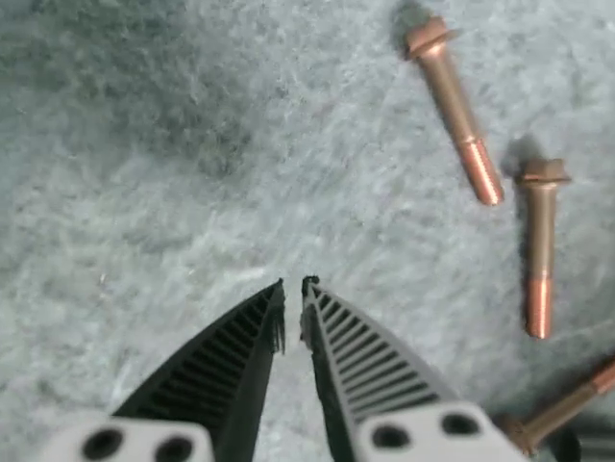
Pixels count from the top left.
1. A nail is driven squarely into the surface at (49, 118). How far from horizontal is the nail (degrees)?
90
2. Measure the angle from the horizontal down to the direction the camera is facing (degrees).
80
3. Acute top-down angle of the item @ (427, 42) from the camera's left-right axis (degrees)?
59
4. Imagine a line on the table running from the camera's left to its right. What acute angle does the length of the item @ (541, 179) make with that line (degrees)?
81
